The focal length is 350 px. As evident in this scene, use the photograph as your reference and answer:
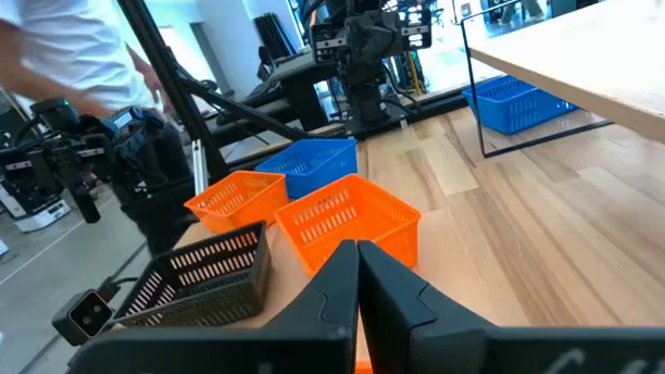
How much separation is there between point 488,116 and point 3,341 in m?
2.912

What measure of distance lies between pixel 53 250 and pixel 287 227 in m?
3.965

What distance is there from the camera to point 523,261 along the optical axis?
0.304 meters

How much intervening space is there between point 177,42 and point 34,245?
257.3cm

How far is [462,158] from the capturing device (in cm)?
50.9

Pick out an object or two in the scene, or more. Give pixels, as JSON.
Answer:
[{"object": "white shirt", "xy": [70, 60]}]

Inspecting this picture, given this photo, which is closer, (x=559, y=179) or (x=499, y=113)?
(x=559, y=179)

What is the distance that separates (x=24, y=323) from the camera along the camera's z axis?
218.9 cm

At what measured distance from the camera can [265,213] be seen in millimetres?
508

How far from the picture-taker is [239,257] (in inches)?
16.95

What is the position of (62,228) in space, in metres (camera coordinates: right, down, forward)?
(-2.962, 0.459, 3.769)

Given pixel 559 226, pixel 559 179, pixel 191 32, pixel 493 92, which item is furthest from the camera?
pixel 191 32

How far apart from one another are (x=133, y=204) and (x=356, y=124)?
1.870ft

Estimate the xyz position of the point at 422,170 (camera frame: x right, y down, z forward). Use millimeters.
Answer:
(132, -25, 522)

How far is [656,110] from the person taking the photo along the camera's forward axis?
0.161 meters

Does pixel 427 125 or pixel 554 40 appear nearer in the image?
pixel 554 40

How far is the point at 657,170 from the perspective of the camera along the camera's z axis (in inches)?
13.69

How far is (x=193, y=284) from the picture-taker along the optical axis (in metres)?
0.441
